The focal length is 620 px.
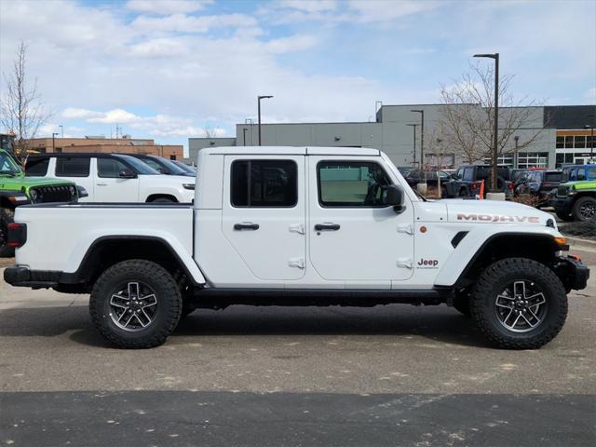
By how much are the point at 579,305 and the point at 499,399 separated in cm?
408

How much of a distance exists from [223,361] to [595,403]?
121 inches

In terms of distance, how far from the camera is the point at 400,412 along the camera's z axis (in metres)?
4.41

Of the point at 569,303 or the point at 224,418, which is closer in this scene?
the point at 224,418

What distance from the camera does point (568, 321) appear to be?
7227mm

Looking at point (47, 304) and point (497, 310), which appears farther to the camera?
point (47, 304)

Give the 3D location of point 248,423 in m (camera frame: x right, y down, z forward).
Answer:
(-0.34, 1.35, 4.22)

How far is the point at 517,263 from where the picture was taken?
588 centimetres

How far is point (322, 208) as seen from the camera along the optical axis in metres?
5.91

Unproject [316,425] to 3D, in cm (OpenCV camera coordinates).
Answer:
(12, 135, 418)

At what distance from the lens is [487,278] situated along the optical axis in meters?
5.88

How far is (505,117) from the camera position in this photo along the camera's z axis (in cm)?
3828

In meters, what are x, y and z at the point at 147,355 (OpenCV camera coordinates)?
(-1.42, 1.24, 5.89)

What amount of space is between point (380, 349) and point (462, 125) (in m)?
33.6

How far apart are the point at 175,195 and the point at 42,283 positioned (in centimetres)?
713

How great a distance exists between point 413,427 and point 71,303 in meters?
5.86

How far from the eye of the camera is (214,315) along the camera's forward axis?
25.4 ft

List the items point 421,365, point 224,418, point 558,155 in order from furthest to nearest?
1. point 558,155
2. point 421,365
3. point 224,418

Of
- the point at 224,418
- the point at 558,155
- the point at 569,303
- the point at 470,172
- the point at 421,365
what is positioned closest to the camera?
the point at 224,418

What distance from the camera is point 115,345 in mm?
6027

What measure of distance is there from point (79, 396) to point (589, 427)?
365 centimetres

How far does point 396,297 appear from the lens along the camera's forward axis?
5934 mm

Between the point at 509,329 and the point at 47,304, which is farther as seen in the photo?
the point at 47,304
